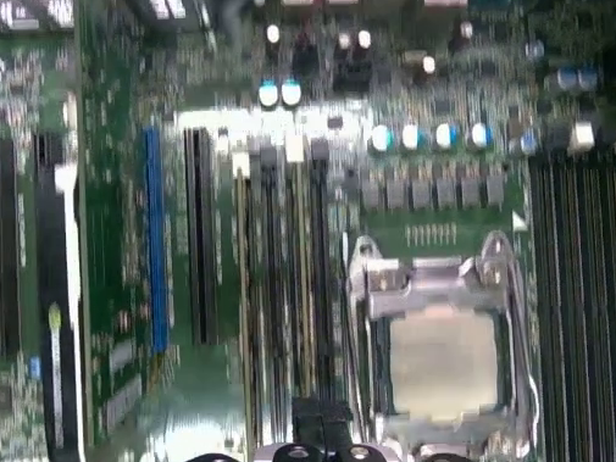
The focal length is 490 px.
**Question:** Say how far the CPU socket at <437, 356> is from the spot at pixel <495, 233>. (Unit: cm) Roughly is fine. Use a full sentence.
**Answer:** Going straight from the CPU socket at <437, 356> to the spot at pixel <495, 233> covers 6 cm.

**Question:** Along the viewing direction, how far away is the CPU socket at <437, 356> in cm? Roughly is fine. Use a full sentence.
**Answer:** In camera coordinates, the CPU socket at <437, 356> has a depth of 20 cm.

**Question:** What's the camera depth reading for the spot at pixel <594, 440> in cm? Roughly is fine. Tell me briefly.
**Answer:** The depth of the spot at pixel <594, 440> is 20 cm.

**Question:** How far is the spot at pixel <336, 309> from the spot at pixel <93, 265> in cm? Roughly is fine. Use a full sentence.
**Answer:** Measured in 3D, the distance from the spot at pixel <336, 309> to the spot at pixel <93, 265> is 10 cm.

